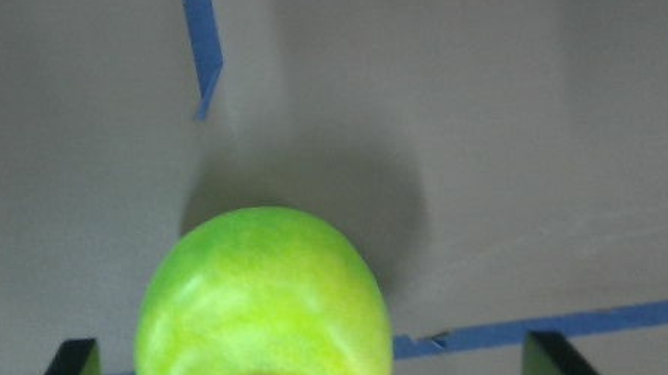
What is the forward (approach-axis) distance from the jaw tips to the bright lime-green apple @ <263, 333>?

0.04 metres

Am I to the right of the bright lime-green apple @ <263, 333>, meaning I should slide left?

yes

